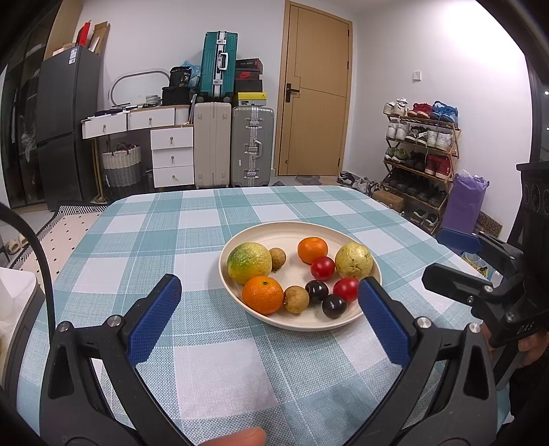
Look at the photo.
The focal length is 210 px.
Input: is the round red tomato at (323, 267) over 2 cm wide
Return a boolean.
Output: true
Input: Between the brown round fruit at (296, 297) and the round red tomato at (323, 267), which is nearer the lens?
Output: the brown round fruit
